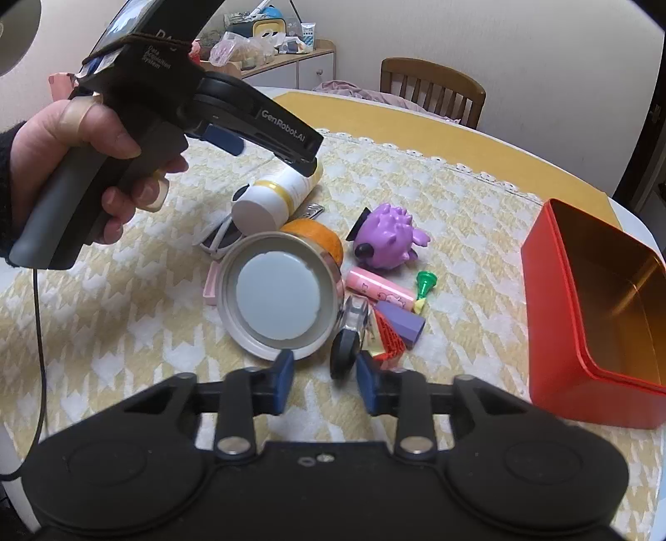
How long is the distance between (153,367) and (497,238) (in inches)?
12.92

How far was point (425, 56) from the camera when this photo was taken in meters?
0.889

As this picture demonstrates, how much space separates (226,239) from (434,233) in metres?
0.192

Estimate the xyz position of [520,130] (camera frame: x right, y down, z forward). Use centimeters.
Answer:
(74.8, -59.5, 91.4)

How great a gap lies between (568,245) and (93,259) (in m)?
0.497

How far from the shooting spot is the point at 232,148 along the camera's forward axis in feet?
0.695

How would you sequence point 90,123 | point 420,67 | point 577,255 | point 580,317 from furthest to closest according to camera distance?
point 420,67
point 577,255
point 580,317
point 90,123

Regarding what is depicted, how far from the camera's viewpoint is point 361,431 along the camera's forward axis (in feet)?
0.551

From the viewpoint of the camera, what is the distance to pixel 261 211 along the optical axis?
0.791 ft

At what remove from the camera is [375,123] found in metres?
0.450

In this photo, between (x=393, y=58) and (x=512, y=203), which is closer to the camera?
(x=512, y=203)

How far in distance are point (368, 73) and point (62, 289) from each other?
1.258m

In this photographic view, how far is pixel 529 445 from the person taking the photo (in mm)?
49

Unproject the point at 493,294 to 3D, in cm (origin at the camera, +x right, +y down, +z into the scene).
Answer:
(14.1, 0.8, 23.5)

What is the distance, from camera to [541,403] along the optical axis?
165 mm

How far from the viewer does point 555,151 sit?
88.7 cm

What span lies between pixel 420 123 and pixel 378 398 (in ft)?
1.671

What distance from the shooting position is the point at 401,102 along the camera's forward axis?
89.3cm

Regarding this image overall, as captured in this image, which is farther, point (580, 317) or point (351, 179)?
point (351, 179)

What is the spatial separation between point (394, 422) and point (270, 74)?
92.2 centimetres

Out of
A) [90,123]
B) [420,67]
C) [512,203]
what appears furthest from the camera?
[420,67]

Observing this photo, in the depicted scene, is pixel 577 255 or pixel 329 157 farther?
pixel 329 157

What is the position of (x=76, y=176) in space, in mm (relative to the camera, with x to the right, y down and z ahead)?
(-133, -57, 117)
